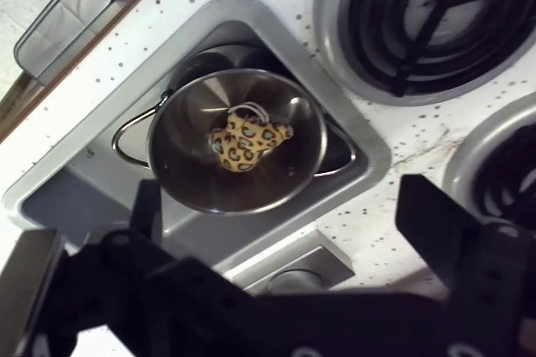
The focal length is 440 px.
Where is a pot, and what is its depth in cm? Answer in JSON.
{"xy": [234, 191], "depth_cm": 33.8}
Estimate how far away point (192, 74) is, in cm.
27.3
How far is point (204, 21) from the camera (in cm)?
24.4
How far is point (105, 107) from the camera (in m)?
0.275
